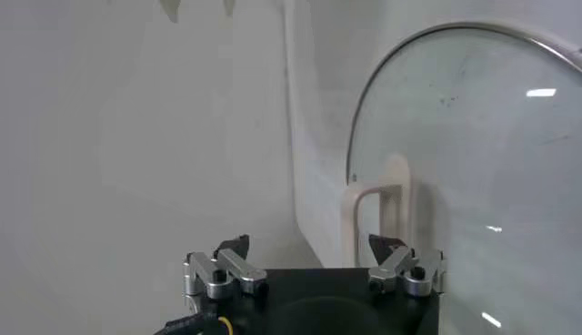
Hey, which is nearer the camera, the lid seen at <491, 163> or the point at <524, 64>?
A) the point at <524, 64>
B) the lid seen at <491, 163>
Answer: A) the point at <524, 64>
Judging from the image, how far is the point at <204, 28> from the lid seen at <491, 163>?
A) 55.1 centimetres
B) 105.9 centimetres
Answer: A) 55.1 centimetres
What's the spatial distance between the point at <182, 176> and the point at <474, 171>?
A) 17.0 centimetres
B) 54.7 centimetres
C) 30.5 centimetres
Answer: B) 54.7 centimetres
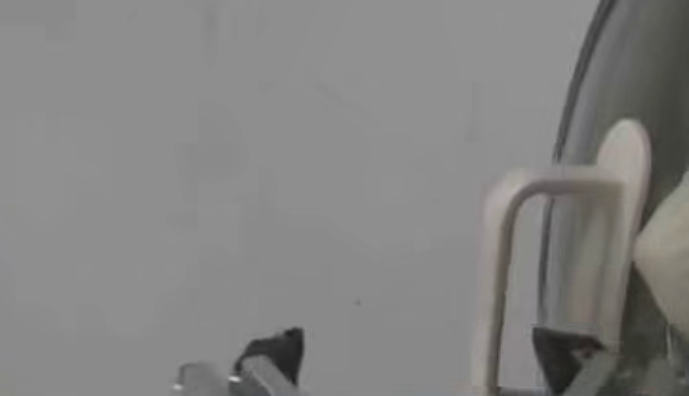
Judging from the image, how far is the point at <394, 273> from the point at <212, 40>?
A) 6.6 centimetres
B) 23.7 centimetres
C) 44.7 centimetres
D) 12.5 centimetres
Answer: B) 23.7 centimetres
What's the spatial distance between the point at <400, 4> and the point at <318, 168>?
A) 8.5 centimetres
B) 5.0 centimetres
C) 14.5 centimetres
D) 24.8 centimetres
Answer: C) 14.5 centimetres
